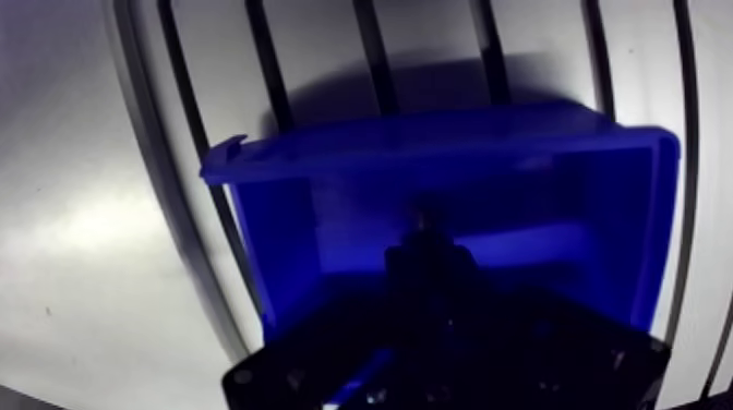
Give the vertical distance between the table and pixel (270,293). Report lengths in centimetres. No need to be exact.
3

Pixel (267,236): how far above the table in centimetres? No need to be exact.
2

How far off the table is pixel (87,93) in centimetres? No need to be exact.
0

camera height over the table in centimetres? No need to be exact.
18

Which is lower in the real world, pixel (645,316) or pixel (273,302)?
pixel (273,302)

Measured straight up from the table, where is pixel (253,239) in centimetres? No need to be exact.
3

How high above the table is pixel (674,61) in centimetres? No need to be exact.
0

